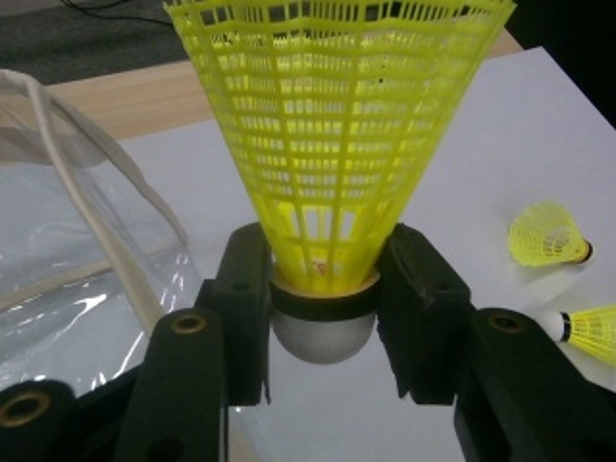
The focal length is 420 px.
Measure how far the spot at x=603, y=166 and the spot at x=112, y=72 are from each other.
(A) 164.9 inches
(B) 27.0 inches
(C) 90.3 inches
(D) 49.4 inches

D

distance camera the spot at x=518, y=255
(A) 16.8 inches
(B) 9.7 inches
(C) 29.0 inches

A

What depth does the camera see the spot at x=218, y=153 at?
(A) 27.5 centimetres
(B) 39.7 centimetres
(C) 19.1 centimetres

B

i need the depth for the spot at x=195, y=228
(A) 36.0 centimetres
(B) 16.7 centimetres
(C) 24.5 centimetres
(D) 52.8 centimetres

A

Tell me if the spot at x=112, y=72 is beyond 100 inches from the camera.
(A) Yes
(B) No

B

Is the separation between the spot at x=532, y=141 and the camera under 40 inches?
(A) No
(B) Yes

B

